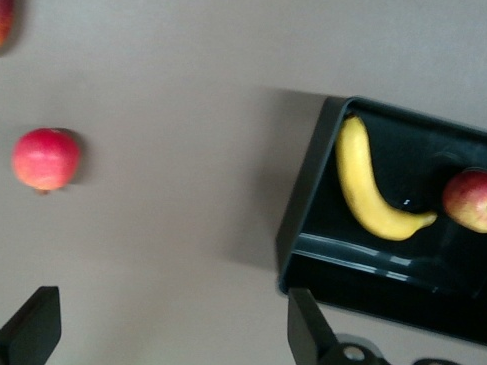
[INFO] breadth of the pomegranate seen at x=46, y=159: 8.2 centimeters.
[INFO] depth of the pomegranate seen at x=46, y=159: 46.5 centimeters.
